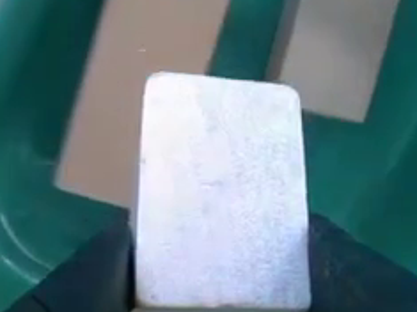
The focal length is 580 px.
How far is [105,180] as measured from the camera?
0.487 feet

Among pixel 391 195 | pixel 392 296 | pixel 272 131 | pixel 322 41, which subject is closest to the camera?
pixel 392 296

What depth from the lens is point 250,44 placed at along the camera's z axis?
177 mm

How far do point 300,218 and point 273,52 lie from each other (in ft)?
0.28

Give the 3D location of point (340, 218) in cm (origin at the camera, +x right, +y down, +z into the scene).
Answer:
(4.3, 2.1, 19.6)

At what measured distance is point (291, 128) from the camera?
0.11 m

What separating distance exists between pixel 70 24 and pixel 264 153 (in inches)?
3.33

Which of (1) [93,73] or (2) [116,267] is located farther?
(1) [93,73]

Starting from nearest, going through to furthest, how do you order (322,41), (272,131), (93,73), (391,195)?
(272,131), (93,73), (322,41), (391,195)

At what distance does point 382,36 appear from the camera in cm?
17.1

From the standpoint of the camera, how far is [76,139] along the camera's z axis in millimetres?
145

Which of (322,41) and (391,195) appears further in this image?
(391,195)

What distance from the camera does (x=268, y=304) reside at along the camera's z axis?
9.4 centimetres

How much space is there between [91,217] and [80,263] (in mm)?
96

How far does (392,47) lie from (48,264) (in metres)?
0.13

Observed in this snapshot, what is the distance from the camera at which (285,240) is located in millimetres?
98

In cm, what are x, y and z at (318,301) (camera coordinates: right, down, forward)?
(1.6, 2.2, 8.7)

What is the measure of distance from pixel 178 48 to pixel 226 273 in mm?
69

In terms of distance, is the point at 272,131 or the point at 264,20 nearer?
the point at 272,131

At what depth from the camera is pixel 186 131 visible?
0.10 m

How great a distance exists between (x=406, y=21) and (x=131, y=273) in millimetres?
132

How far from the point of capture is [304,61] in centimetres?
16.7

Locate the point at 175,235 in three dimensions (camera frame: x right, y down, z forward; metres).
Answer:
(-0.006, 0.013, 0.096)
